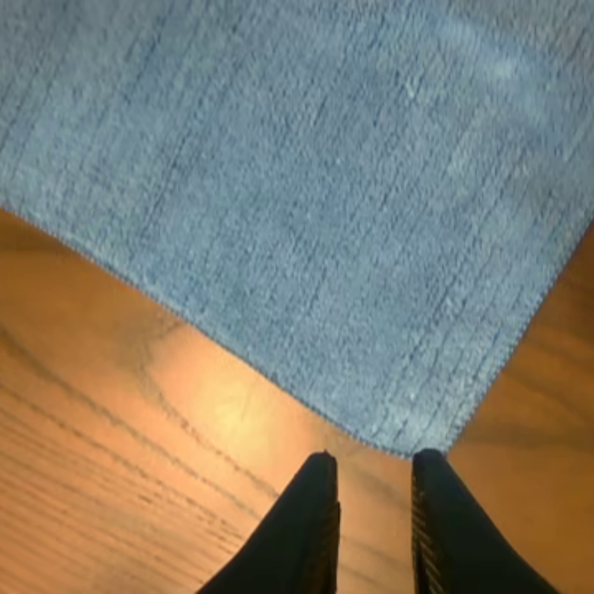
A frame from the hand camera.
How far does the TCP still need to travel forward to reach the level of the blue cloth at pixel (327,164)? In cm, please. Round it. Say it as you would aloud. thirteen centimetres
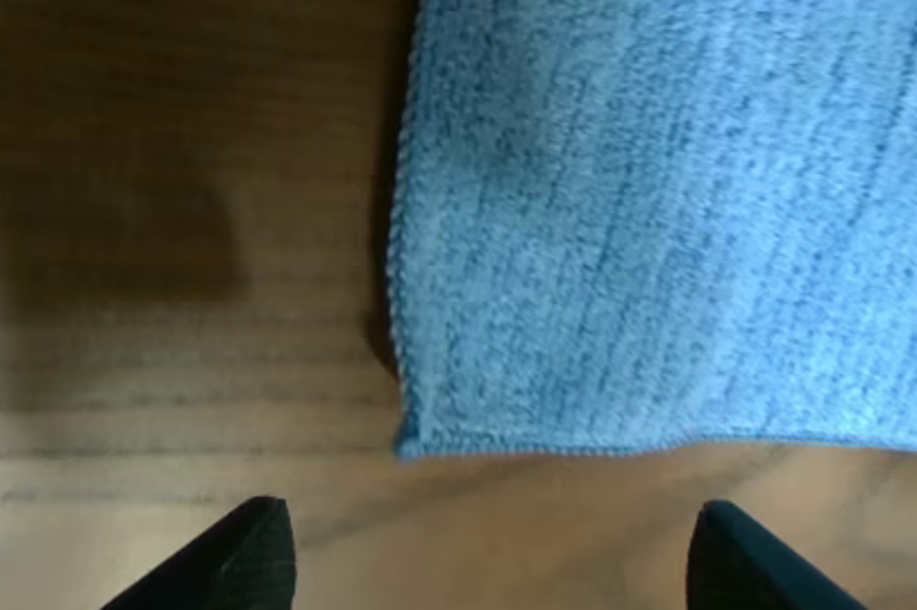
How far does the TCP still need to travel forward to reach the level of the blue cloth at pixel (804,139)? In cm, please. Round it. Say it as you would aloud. ten centimetres
